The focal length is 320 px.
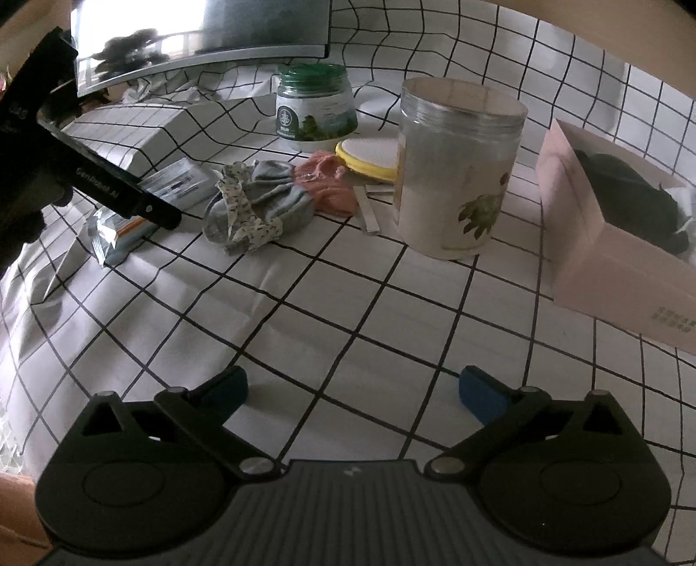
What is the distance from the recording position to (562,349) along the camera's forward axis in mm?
160

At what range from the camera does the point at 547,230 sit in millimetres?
227

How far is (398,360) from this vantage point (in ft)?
0.522

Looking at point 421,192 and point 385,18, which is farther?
point 385,18

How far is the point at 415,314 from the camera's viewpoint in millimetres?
177

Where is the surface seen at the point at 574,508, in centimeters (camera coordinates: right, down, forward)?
(3.7, 3.7, 3.6)

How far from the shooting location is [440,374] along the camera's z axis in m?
0.154

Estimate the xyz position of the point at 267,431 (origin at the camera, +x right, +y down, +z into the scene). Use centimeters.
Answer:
(-4.0, 6.3, 13.5)

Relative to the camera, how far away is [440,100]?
5.35 inches

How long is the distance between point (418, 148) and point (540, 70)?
0.279 meters

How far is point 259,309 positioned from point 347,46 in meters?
0.372

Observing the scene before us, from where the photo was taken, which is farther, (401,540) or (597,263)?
(597,263)

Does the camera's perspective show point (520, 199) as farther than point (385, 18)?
No

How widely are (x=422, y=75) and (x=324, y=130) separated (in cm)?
15.0

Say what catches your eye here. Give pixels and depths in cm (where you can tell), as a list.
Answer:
- pink sock (331, 187): 23.1 cm
- tall clear jar (457, 174)
- yellow-rimmed lid (370, 157): 25.2 cm
- pink box (618, 270): 14.2 cm
- green-lidded jar (316, 107): 25.8 cm

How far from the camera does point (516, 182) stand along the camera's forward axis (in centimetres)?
27.5

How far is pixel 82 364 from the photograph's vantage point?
0.148m

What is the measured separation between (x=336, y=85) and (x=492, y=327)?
0.245m
